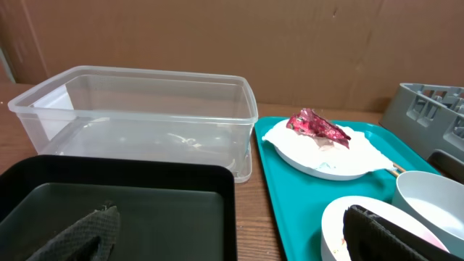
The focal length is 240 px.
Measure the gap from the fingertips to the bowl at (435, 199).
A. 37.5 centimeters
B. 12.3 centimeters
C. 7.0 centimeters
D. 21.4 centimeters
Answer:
A
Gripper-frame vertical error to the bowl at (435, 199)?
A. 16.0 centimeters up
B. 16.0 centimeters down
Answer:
B
